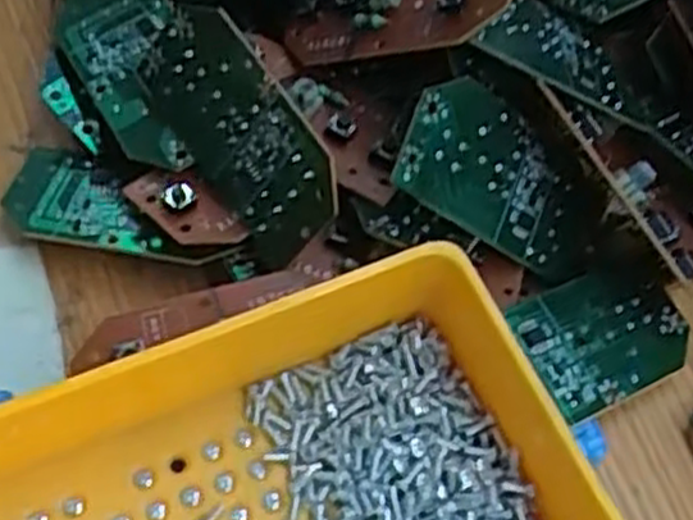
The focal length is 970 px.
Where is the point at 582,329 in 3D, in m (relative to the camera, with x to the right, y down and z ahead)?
(0.053, 0.016, 0.223)

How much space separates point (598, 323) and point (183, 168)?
0.102 metres

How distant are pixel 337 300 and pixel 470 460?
0.040m

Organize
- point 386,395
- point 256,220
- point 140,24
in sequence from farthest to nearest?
1. point 140,24
2. point 256,220
3. point 386,395

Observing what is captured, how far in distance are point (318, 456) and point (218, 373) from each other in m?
0.026

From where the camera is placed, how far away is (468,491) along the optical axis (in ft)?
0.609

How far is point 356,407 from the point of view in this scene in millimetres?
195

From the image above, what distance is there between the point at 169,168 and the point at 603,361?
0.358 ft

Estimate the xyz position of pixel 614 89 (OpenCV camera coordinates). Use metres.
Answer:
(0.067, -0.043, 0.244)

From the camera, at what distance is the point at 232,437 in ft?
0.638

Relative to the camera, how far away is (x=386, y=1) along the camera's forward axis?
225 mm

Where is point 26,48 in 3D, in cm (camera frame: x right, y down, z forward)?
(-8.7, -5.8, 26.0)

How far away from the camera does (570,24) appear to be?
248mm

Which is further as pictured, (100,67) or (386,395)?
(100,67)

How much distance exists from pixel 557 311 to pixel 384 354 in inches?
1.84

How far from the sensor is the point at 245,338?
180 millimetres

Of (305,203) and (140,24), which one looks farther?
(140,24)

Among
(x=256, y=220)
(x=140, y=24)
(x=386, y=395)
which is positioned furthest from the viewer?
(x=140, y=24)

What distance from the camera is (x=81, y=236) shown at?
0.742 feet

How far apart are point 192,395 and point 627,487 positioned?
3.86 inches

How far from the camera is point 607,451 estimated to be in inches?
8.54

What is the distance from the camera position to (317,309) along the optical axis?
0.185 metres
